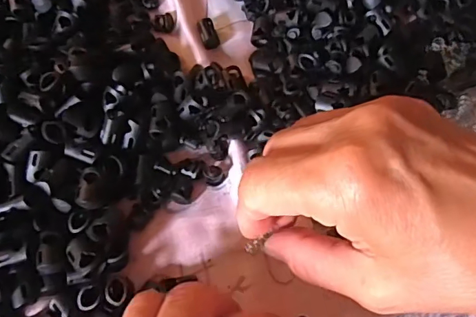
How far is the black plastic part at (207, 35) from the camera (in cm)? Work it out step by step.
Opposite edges: (203, 18), (214, 49)
True span ≈ 2.3 cm
Span in pixels = √((214 - 203)² + (49 - 18)²) = 33 px
Focal length ≈ 460 px
Distance from the camera = focal length × true span / span in pixels = 460 × 2.3 / 33 = 32.1 cm
